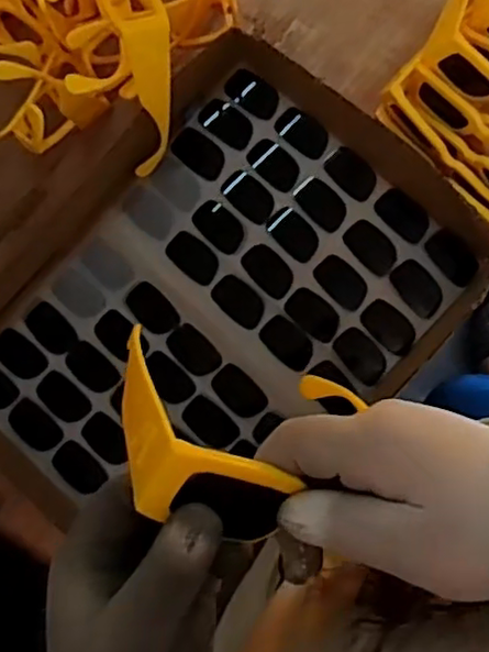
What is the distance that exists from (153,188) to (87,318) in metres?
0.131

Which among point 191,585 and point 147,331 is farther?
point 147,331

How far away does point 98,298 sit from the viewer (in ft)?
2.109

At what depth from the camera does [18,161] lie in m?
0.676

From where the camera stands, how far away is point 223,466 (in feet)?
0.946

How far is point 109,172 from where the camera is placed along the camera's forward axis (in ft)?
2.148

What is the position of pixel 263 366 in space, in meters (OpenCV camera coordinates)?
(0.017, 0.036, 0.622)

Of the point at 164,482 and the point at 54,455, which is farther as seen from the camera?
the point at 54,455

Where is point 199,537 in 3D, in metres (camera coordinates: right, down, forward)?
(-0.018, 0.083, 0.282)

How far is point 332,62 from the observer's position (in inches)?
25.21

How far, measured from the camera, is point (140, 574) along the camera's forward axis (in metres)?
0.289

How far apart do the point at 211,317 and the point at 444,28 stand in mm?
301

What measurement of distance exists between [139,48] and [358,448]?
1.276 feet

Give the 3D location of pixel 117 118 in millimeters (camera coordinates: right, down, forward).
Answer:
(-117, -192, 656)

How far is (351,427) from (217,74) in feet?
1.407

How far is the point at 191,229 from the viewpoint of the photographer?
0.637 m

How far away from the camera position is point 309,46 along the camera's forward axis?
64.2cm

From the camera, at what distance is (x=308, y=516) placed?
0.958ft

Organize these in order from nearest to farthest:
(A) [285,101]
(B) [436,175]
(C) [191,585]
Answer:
(C) [191,585] → (B) [436,175] → (A) [285,101]

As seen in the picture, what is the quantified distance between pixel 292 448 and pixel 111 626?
10.0cm

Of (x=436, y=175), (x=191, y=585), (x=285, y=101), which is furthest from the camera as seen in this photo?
(x=285, y=101)

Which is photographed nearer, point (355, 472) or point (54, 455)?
point (355, 472)

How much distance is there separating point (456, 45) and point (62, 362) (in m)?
0.423
